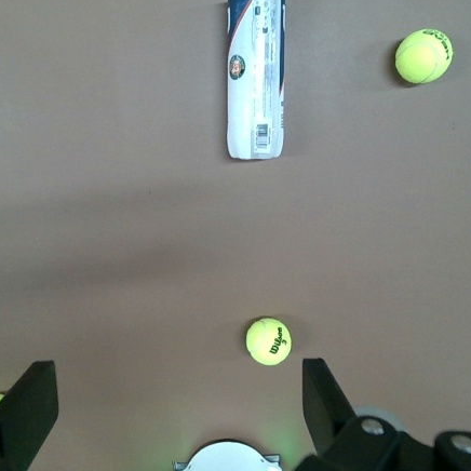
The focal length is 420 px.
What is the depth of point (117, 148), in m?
0.606
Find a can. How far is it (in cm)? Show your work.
Location: (256, 7)
Endpoints: (228, 71), (284, 71)
Apparent size = 284 − 228 = 56 px
Actual size ≈ 6.9 cm
Depth = focal length × actual size / apparent size = 420 × 6.9 / 56 = 51.8 cm
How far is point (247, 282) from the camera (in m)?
0.649
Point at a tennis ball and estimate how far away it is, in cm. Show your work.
Location: (425, 52)
Endpoints: (405, 38), (441, 73)
Apparent size = √((441 − 405)² + (73 − 38)²) = 50 px
Actual size ≈ 6.4 cm
Depth = focal length × actual size / apparent size = 420 × 6.4 / 50 = 53.8 cm
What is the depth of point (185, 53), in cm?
57.6
